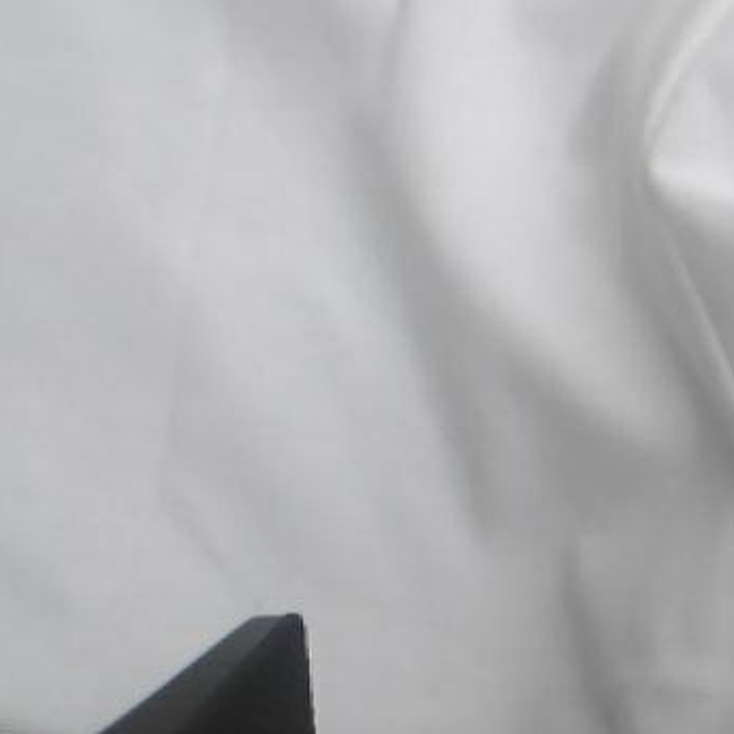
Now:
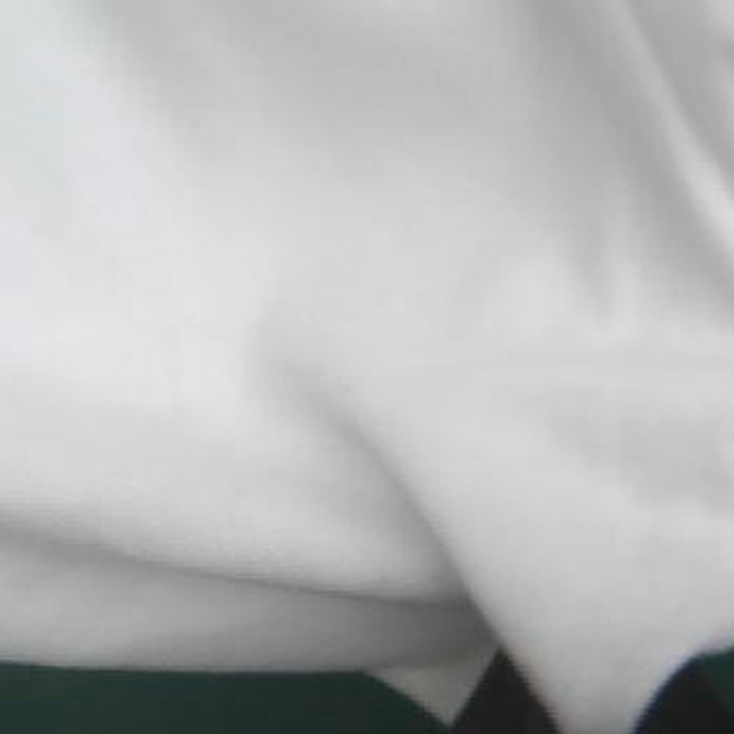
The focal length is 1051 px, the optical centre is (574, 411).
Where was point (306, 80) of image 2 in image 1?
[558, 437]
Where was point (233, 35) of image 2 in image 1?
[519, 409]
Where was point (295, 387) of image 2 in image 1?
[523, 619]
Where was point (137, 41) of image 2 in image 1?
[459, 404]
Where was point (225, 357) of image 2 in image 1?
[480, 595]
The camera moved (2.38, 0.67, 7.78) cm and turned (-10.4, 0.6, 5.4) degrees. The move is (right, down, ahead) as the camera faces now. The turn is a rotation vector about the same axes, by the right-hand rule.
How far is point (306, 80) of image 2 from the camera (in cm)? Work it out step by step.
Same point in image 1: (558, 437)
Lens distortion: small
Corrected for the turn = (558, 437) rotated by (10.4, -0.6, -5.4) degrees = (540, 247)
Parallax in x = 540 - 306 = 234 px
Pixels from centre = 540 - 574 = -34 px
Depth = (focal length * move right - pixels from centre * move ahead) / parallax = (1051 * 2.38 - (-34) * 7.78) / 234 = (2501.38 - (-264.52)) / 234 = 2765.9 / 234 = 11.8 cm
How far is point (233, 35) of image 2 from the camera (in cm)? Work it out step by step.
Same point in image 1: (519, 409)
Lens distortion: small
Corrected for the turn = (519, 409) rotated by (10.4, -0.6, -5.4) degrees = (498, 222)
Parallax in x = 498 - 233 = 265 px
Pixels from centre = 498 - 574 = -76 px
Depth = (focal length * move right - pixels from centre * move ahead) / parallax = (1051 * 2.38 - (-76) * 7.78) / 265 = (2501.38 - (-591.28)) / 265 = 3092.66 / 265 = 11.7 cm
